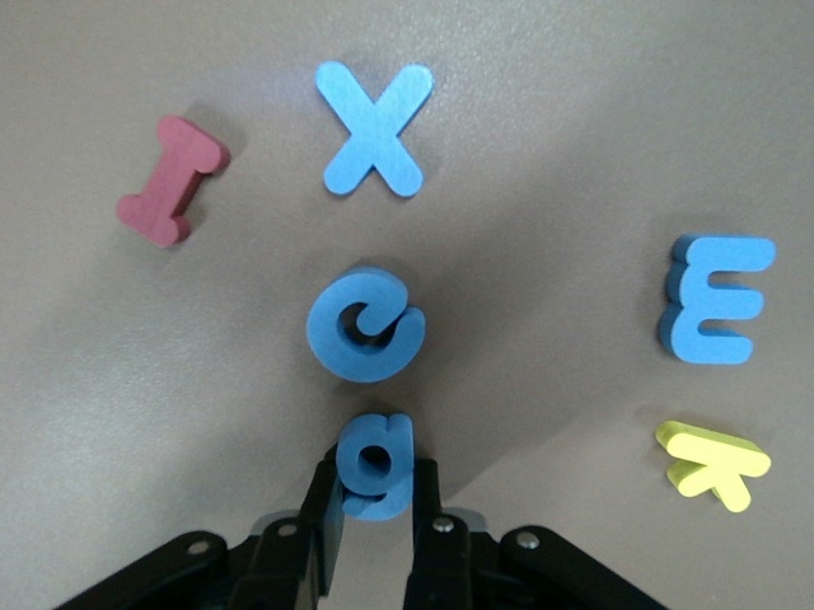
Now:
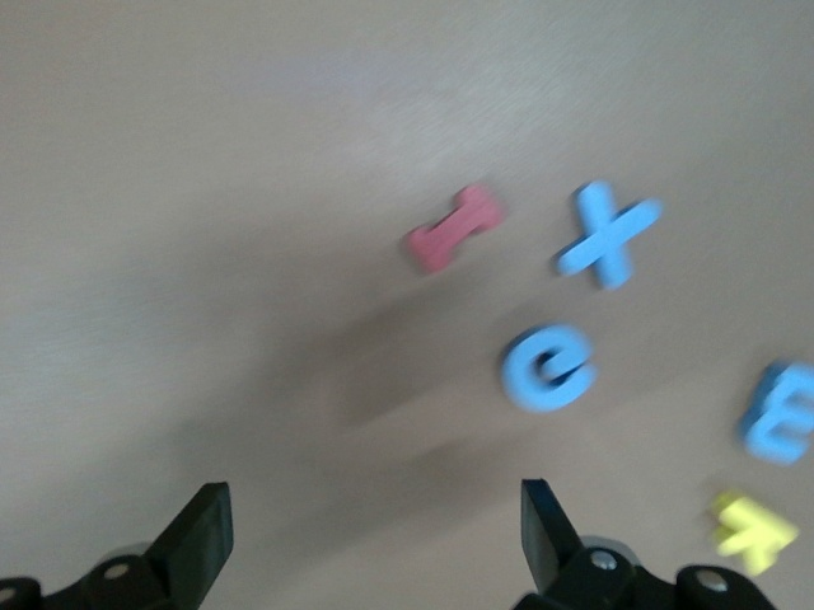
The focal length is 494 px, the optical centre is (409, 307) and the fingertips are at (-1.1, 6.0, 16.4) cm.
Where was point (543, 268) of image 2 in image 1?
[320, 192]
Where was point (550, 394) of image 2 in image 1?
[379, 358]
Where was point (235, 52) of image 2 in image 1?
out of view
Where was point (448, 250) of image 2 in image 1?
[177, 210]
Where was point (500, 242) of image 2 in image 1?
[252, 176]
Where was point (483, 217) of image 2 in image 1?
[200, 156]
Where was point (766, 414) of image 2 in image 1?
[689, 305]
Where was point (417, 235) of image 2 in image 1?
[127, 204]
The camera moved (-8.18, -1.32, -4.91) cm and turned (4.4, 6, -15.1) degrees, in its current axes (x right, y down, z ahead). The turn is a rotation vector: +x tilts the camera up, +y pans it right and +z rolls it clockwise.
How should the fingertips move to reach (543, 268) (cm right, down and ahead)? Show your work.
In image 1: (320, 192)
Lens distortion: small
With the camera's turn undone = (320, 192) rotated by (-4.4, -6, 15.1) degrees = (297, 203)
Parallax in x = 297 - 543 = -246 px
Pixels from centre = 297 - 409 = -112 px
Depth = (focal length * move right - pixels from centre * move ahead) / parallax = (494 * (-8.18) - (-112) * (-4.91)) / (-246) = (-4040.92 - 549.92) / (-246) = -4590.84 / (-246) = 18.7 cm
Right of the camera = (x - centre x) * depth / focal length = (543 - 409) * 18.7 / 494 = 5.1 cm
Down from the camera = (y - centre y) * depth / focal length = (268 - 307) * 18.7 / 494 = -1.5 cm
From the fingertips = (right, down, depth) - fingertips = (5.1, -1.5, 18.7) - (-1.1, 6.0, 16.4) = (6.2, -7.5, 2.3) cm
Would the fingertips close on that exact spot? no
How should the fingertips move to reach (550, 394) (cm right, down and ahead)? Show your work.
In image 1: (379, 358)
Lens distortion: small
With the camera's turn undone = (379, 358) rotated by (-4.4, -6, 15.1) degrees = (309, 381)
Parallax in x = 309 - 550 = -241 px
Pixels from centre = 309 - 409 = -100 px
Depth = (focal length * move right - pixels from centre * move ahead) / parallax = (494 * (-8.18) - (-100) * (-4.91)) / (-241) = (-4040.92 - 491) / (-241) = -4531.92 / (-241) = 18.8 cm
Right of the camera = (x - centre x) * depth / focal length = (550 - 409) * 18.8 / 494 = 5.4 cm
Down from the camera = (y - centre y) * depth / focal length = (394 - 307) * 18.8 / 494 = 3.3 cm
From the fingertips = (right, down, depth) - fingertips = (5.4, 3.3, 18.8) - (-1.1, 6.0, 16.4) = (6.5, -2.7, 2.4) cm
Would the fingertips close on that exact spot? no
